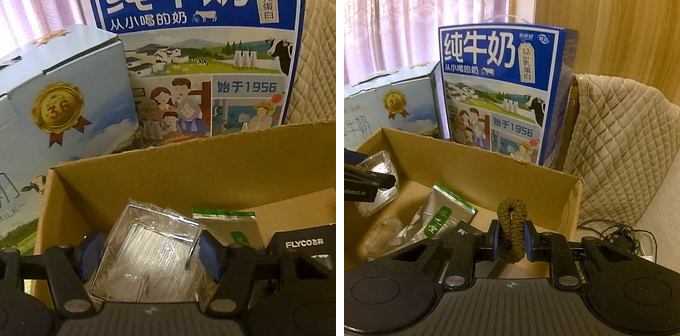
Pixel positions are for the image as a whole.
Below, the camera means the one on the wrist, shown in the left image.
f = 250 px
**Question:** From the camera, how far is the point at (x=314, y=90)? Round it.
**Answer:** 20 inches

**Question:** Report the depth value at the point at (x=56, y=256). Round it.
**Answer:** 3 inches

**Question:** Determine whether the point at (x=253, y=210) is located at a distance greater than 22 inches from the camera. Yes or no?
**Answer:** no

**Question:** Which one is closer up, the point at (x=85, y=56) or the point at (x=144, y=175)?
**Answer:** the point at (x=85, y=56)

